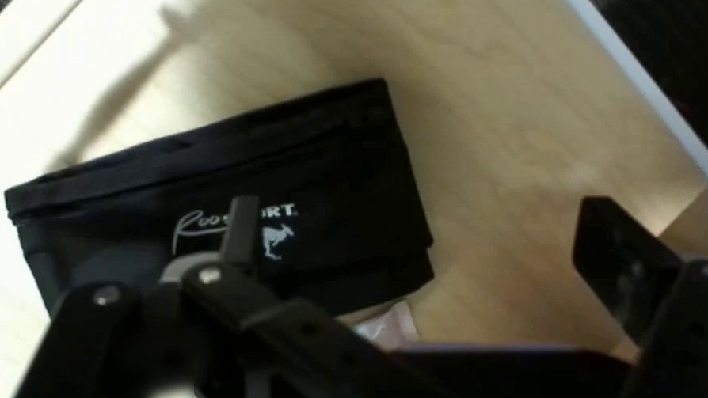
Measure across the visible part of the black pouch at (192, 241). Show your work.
True size: about 16.3 cm
Opposite edges: (38, 286), (414, 179)
Apparent size = sqrt((414 - 38)^2 + (286 - 179)^2) = 391 px
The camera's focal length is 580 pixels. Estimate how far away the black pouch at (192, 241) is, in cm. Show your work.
Distance = focal length * true size / apparent size = 580 * 16.3 / 391 = 24.2 cm
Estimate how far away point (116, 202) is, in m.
0.24
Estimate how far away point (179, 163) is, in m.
0.25
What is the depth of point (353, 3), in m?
0.25
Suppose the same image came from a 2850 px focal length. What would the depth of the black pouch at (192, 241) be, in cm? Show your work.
Distance = focal length * true size / apparent size = 2850 * 16.3 / 391 = 118.8 cm
